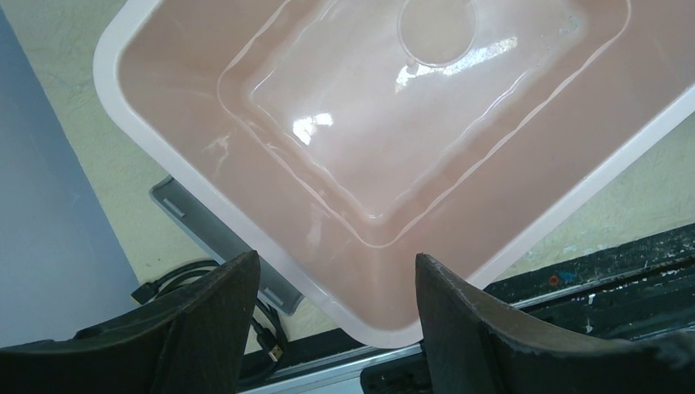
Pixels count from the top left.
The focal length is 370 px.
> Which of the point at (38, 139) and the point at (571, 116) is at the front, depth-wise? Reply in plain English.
Of the point at (38, 139) and the point at (571, 116), the lower depth value goes to the point at (571, 116).
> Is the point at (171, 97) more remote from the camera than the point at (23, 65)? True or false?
false
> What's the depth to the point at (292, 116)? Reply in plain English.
The point at (292, 116) is at a depth of 313 mm.
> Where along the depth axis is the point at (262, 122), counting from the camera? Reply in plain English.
The range from the camera to the point at (262, 122) is 313 mm.
